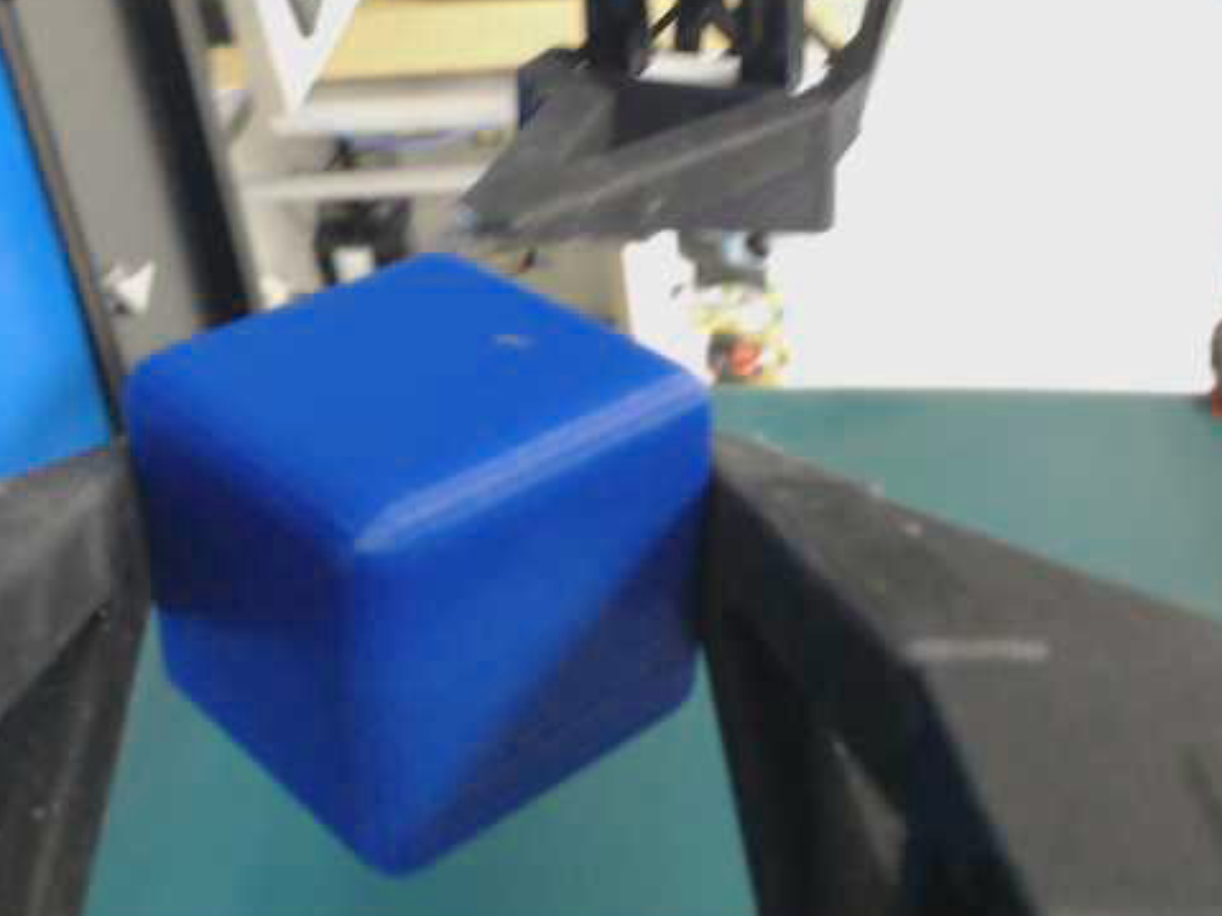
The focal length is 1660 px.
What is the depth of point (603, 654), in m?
0.139
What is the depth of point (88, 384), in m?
0.736
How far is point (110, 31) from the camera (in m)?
0.763
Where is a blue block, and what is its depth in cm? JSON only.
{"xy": [422, 483], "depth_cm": 12.2}
